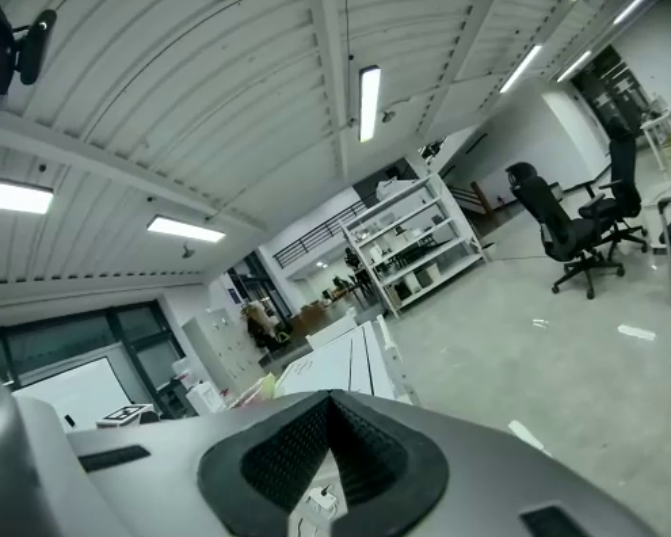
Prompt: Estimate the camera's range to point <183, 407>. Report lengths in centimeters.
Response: 218.4 cm

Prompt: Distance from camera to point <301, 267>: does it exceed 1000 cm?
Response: No

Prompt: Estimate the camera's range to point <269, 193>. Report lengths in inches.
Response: 117.4 in

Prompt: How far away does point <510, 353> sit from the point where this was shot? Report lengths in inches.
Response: 43.0 in

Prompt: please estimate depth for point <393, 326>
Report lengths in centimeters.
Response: 288.3 cm

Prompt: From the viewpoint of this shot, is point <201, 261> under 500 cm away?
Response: Yes

